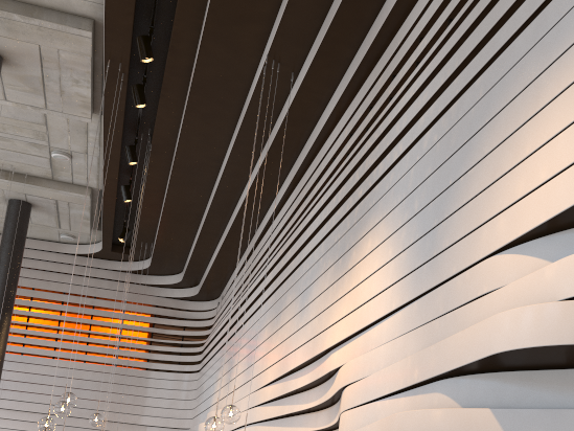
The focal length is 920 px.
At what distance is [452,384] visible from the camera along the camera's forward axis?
14.0ft

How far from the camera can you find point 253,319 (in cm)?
1120

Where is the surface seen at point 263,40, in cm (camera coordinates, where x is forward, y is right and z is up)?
(873, -20, 156)

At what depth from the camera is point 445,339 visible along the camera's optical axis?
431 cm

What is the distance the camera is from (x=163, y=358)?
17.5 meters

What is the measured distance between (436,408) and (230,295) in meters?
10.9

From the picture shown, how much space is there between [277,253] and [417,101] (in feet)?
15.2

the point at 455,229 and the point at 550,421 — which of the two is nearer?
the point at 550,421

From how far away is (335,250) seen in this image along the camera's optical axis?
7434 mm

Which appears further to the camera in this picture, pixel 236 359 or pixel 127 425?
pixel 127 425

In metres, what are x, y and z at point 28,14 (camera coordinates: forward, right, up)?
(9.51, -2.49, 1.91)

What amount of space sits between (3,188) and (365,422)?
10605 millimetres

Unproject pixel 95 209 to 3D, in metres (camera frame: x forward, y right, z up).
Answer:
(15.73, -3.17, 0.07)

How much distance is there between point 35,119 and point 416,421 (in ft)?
30.4

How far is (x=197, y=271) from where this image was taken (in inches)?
650

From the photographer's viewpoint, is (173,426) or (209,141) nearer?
(209,141)

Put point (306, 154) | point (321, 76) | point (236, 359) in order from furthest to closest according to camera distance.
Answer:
point (236, 359) > point (306, 154) > point (321, 76)

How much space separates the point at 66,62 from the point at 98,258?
27.1ft

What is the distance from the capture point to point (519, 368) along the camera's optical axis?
154 inches

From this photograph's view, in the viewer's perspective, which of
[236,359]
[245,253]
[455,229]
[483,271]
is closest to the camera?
[483,271]

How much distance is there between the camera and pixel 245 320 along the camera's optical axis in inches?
470

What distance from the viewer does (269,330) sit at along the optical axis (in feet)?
32.5

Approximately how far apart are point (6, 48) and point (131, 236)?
22.7 ft
